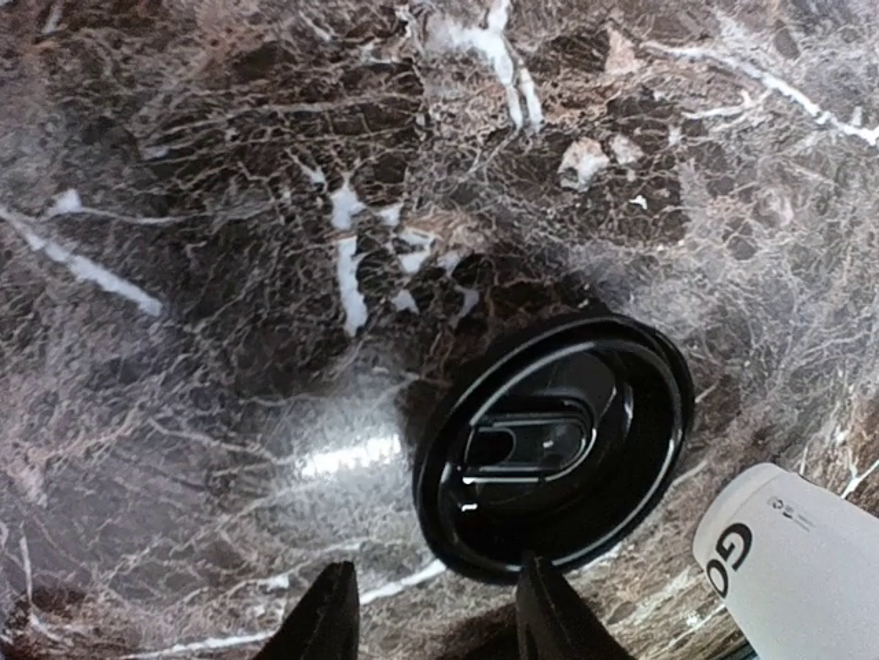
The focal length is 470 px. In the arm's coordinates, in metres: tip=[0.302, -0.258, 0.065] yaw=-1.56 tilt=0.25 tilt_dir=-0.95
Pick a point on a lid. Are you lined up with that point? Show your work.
Lid: at (547, 457)
Spot straight below the gripper: (416, 506)
Gap right in the image: about 0.043 m
Gap up in the image: about 0.002 m
Image right, in the arm's axes = (cos(yaw), sin(yaw)) = (cos(-1.56), sin(-1.56)) = (0.011, -1.000)
Image up, in the arm's axes = (-sin(yaw), cos(yaw)) = (1.000, 0.011)
Move = gap right * image right + gap up * image up = 0.043 * (0.011, -1.000) + 0.002 * (1.000, 0.011) = (0.002, -0.043) m
Target = tip + move = (0.302, -0.258) + (0.002, -0.043) = (0.304, -0.301) m
Distance to move = sqrt(0.002^2 + (-0.043)^2) = 0.043 m
Lined up (within 0.02 m)? 0.043 >= 0.02, so no
